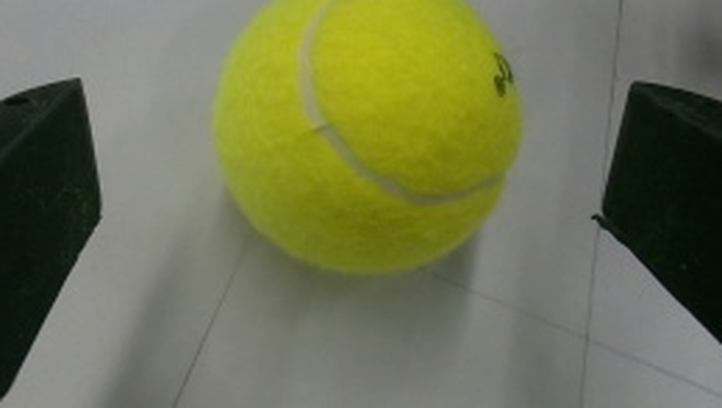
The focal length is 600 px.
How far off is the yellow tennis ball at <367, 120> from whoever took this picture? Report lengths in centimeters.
About 10.6 centimeters.
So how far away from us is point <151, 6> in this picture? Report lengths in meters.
Roughly 0.177 meters.
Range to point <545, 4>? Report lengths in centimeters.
Depth: 22.9 centimeters.
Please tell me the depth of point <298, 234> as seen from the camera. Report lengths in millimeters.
119 millimeters, roughly.
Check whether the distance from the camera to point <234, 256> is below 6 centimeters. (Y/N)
N
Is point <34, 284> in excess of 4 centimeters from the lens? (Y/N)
Y
